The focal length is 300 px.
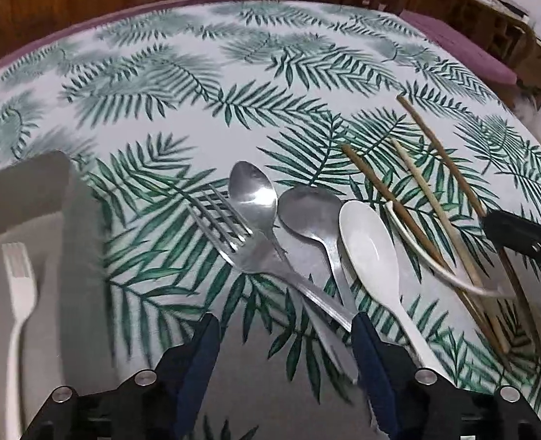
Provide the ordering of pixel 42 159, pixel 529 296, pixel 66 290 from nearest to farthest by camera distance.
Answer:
pixel 66 290 → pixel 42 159 → pixel 529 296

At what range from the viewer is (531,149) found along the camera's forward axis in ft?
0.936

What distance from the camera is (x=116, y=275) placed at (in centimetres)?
15.9

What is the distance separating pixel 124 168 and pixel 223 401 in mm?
174

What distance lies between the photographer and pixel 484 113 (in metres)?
0.311

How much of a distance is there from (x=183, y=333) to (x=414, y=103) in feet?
1.032

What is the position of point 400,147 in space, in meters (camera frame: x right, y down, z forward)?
(0.110, -0.063, 0.233)

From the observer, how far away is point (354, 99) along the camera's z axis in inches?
10.83

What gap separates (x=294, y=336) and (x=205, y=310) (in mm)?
49

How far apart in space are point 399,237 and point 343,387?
0.104 metres

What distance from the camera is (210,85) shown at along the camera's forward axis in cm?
27.3

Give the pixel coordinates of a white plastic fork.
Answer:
(17, 293)

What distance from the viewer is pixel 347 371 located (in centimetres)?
13.6

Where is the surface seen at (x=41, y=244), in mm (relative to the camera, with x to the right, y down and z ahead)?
(-157, 13, 161)

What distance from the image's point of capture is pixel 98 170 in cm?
20.4

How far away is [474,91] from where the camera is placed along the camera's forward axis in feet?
1.140

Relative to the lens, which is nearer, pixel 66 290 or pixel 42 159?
pixel 66 290

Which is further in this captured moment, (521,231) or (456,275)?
(456,275)
